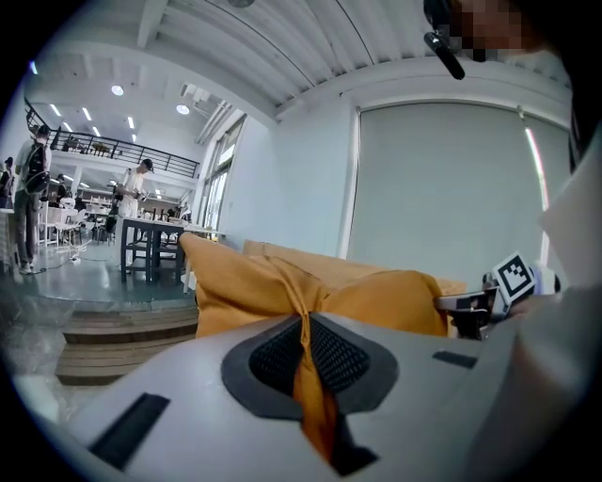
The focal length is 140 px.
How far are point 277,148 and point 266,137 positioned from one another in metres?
0.443

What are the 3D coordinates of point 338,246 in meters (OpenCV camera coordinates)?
(0.258, 0.037, 1.045)

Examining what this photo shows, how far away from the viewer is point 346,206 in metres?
1.078

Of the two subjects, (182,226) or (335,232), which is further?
(182,226)

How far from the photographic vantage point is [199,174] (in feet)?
15.159

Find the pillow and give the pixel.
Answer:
[319,288]

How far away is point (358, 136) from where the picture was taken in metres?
1.156

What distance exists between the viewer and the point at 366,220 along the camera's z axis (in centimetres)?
110.9

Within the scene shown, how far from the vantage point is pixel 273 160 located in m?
1.608

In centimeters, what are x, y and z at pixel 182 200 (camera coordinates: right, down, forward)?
(-532.2, -182.0, 501.0)

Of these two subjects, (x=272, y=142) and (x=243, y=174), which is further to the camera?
(x=243, y=174)

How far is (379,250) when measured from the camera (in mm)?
1028

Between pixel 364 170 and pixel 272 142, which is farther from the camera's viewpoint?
pixel 272 142

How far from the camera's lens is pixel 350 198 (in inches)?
44.56

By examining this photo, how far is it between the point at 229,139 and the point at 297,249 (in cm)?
534.0

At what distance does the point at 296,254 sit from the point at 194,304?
1.298m

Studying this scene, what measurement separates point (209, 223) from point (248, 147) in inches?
110.98

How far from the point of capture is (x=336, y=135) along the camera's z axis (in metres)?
1.092
